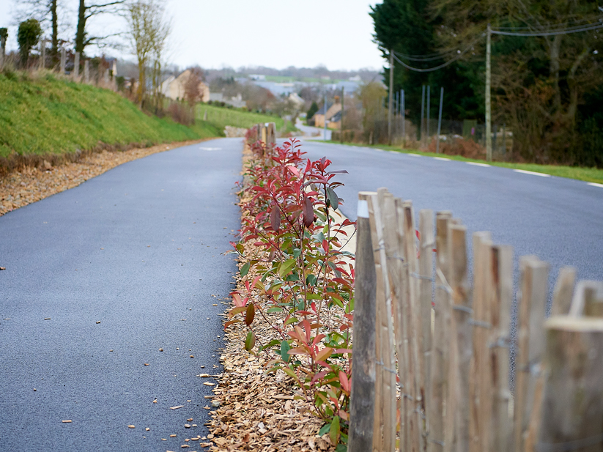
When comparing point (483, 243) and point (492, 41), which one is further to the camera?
point (492, 41)

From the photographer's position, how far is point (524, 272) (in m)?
1.29

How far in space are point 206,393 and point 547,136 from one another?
84.3ft

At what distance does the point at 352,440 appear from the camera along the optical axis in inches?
92.3

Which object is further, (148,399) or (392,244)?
(148,399)

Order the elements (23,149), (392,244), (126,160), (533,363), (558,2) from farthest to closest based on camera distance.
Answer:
1. (558,2)
2. (126,160)
3. (23,149)
4. (392,244)
5. (533,363)

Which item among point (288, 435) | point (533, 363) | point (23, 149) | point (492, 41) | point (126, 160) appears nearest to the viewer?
point (533, 363)

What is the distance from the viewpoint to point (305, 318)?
10.1 ft

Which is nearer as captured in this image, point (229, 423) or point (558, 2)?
point (229, 423)

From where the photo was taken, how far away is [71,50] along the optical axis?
26.5m

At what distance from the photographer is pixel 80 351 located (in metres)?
3.76

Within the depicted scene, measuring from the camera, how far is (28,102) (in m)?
14.7

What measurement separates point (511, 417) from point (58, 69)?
23.4m

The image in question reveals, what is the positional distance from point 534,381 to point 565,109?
1120 inches

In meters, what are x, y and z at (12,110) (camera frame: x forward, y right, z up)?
(13.08, -7.02, 2.79)

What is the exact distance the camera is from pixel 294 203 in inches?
166

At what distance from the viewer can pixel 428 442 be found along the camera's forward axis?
6.29ft

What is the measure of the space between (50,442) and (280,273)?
1.57m

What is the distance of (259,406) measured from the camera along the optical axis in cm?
309

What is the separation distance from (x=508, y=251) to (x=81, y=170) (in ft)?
43.3

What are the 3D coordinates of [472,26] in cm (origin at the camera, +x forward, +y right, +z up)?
(2985, 949, 1107)

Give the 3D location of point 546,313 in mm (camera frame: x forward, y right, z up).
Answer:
(4315, 1964, -704)

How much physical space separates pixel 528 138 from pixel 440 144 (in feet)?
17.8
